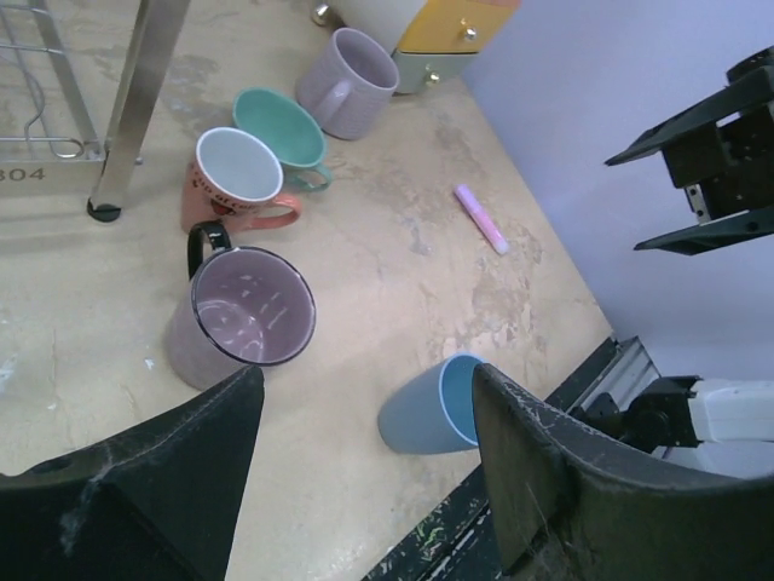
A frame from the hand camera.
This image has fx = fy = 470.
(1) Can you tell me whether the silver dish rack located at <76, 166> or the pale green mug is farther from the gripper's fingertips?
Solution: pale green mug
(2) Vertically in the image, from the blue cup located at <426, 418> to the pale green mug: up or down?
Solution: up
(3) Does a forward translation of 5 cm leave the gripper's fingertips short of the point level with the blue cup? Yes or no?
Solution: yes
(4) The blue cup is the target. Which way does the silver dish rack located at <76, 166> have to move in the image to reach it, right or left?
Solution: right
